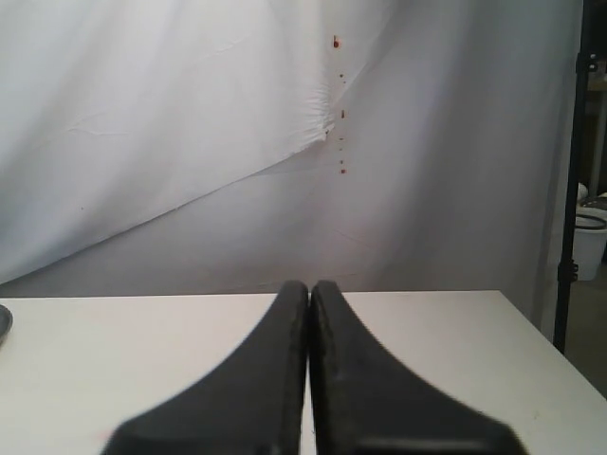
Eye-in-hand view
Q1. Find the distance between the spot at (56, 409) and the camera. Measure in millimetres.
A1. 465 mm.

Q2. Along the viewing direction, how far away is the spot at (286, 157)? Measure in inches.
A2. 35.3 in.

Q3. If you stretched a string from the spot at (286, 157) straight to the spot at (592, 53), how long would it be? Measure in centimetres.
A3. 57.0 cm.

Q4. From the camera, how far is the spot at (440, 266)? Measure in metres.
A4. 0.984 m.

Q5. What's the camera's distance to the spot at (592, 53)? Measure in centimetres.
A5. 82.7 cm.

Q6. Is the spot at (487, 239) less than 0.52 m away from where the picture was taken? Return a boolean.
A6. False

